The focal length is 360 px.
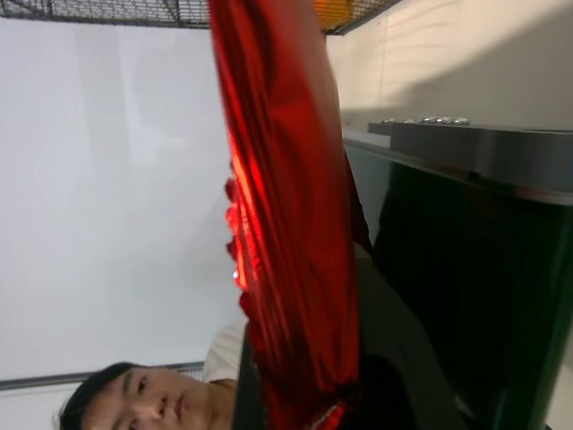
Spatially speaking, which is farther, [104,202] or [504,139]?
[104,202]

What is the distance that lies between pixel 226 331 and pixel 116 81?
0.58m

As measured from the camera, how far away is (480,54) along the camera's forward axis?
0.22 meters

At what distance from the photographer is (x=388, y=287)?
0.230 ft

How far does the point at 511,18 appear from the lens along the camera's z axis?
0.634 feet

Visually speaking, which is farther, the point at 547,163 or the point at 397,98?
the point at 397,98

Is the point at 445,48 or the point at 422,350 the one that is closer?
the point at 422,350

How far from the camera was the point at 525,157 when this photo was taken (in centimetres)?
9.2

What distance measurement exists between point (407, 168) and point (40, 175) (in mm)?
841

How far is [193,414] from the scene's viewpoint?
1.723ft

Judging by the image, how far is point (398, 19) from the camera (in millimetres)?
315

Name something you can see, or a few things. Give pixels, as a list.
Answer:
- bag [287, 225]

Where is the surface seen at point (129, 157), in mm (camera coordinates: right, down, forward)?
(-354, -134, 791)

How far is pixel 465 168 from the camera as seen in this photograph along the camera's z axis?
0.310 feet

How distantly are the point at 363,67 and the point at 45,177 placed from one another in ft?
2.32

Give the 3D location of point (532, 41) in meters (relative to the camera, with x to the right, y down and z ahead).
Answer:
(0.127, -0.090, 0.180)

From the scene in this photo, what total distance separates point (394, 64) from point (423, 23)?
0.05 m

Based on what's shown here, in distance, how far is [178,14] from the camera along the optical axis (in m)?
0.41
